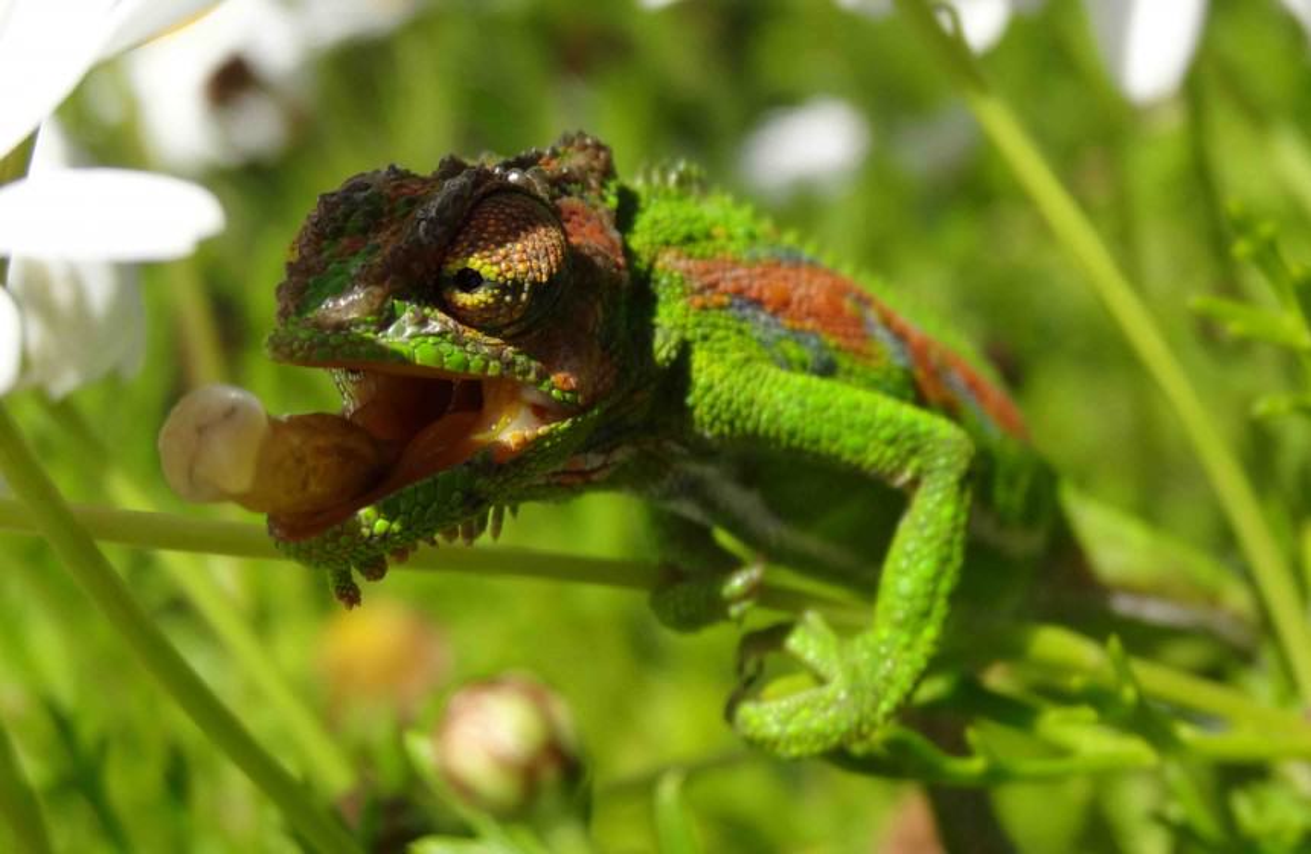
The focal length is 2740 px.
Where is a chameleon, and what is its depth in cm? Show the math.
Position in the image: (663, 407)
Opposite edges: (291, 255), (1029, 566)
Size in the image = √((1029 - 291)² + (566 - 255)²) = 801 px
Real size ≈ 4.5 cm
Depth = focal length · real size / size in the image = 2740 · 4.5 / 801 = 15.4 cm
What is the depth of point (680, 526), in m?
0.163
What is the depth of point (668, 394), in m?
0.156
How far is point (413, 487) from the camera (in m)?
0.134
